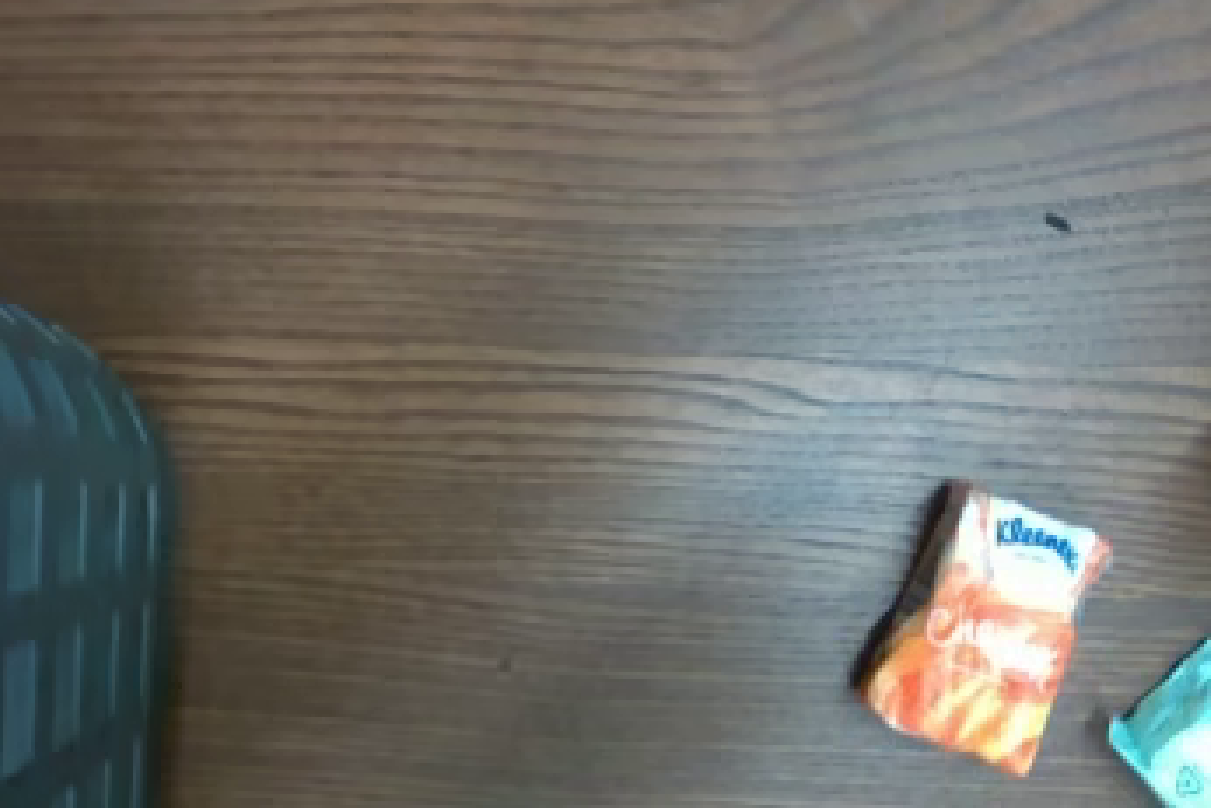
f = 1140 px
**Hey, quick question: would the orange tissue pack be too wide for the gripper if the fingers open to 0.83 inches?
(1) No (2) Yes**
(2)

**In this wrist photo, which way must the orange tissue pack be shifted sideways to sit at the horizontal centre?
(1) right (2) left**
(2)

